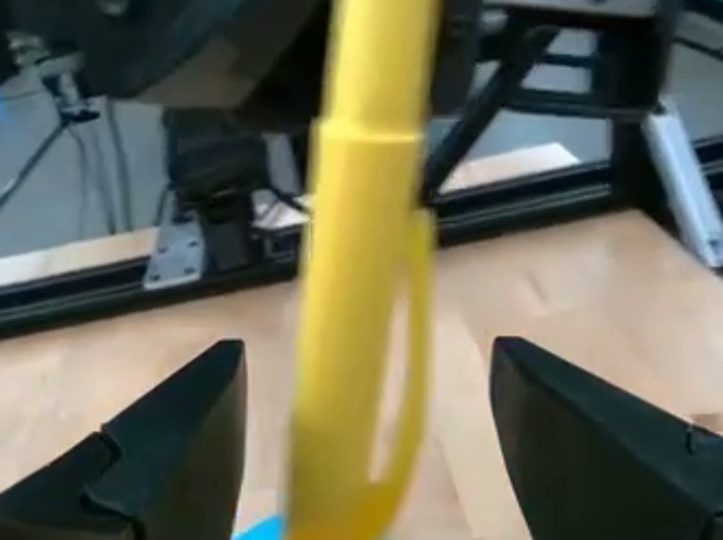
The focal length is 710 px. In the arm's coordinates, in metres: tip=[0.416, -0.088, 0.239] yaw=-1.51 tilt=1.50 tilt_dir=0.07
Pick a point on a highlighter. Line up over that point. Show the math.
Highlighter: at (370, 211)
Spot straight below the gripper: (363, 361)
Offset right in the picture ≈ 0.005 m
Offset up in the picture ≈ -0.021 m (as if seen from straight overhead; perspective puts the point's pixel above the landing spot)
Picture right, in the arm's axes = (cos(yaw), sin(yaw)) = (cos(-1.51), sin(-1.51)) = (0.061, -0.998)
Picture up, in the arm's axes = (-sin(yaw), cos(yaw)) = (0.998, 0.061)
Move = offset right × picture right + offset up × picture up = 0.005 × (0.061, -0.998) + (-0.021) × (0.998, 0.061) = (-0.021, -0.006) m
Target = tip + move = (0.416, -0.088) + (-0.021, -0.006) = (0.395, -0.094) m
Distance to move = √((-0.021)² + (-0.006)²) = 0.022 m
Lined up before moving (within 0.02 m)? 0.022 ≥ 0.02, so no
